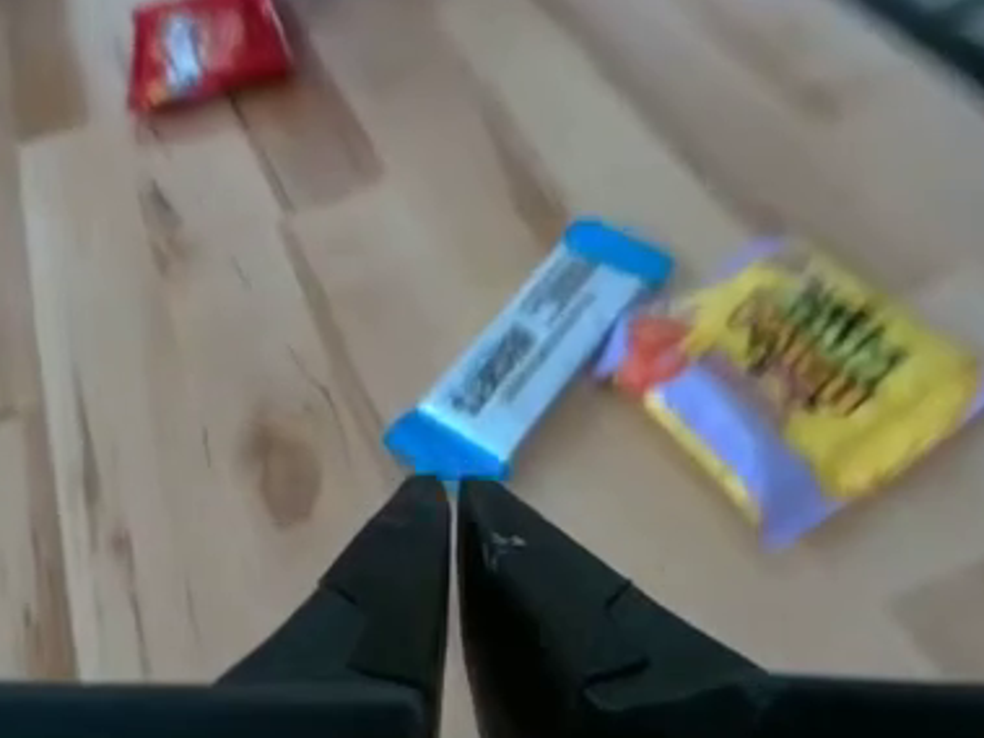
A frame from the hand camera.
(1) If the frame were rotated by one half-turn, where would the slim blue-and-white candy bar sit relative to the yellow packet at (x=798, y=380), right or left?
a) left
b) right
Solution: b) right
(2) With the photo rotated by two full turns, is the slim blue-and-white candy bar to the left or right of the yellow packet at (x=798, y=380)?
a) right
b) left
Solution: b) left
